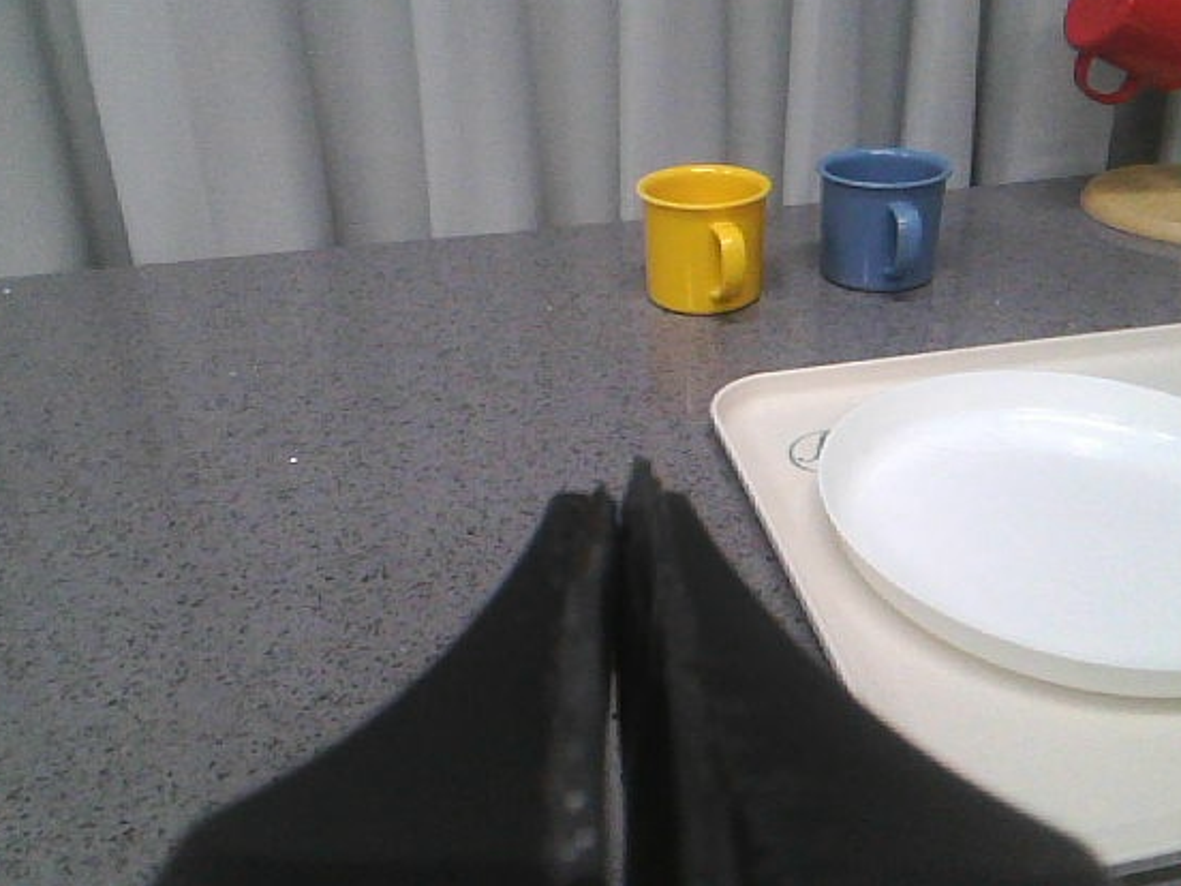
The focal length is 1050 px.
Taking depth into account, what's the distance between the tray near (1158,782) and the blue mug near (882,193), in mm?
353 mm
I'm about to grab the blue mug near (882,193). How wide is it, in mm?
66 mm
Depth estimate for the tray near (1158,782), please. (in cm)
29.0 cm
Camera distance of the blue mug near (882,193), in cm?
58.1 cm
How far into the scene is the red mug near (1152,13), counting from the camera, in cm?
61.5 cm
